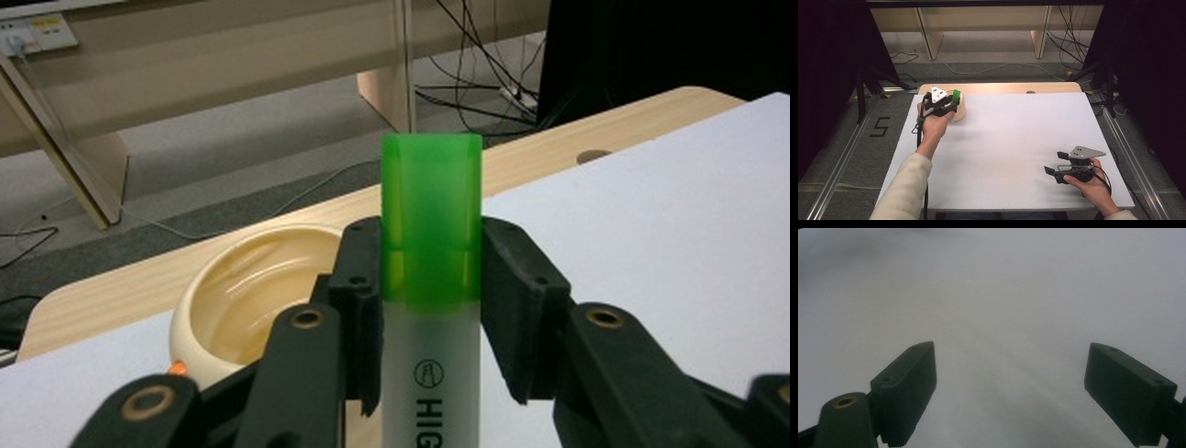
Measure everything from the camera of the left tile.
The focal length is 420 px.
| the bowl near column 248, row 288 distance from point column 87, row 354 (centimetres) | 15 |
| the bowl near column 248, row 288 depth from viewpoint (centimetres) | 23 |
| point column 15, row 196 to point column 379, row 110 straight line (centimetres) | 158 |
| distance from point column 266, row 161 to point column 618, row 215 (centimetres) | 162 |
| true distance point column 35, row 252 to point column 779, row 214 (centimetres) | 192 |
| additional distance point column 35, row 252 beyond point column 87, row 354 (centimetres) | 116 |
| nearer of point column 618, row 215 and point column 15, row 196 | point column 618, row 215 |
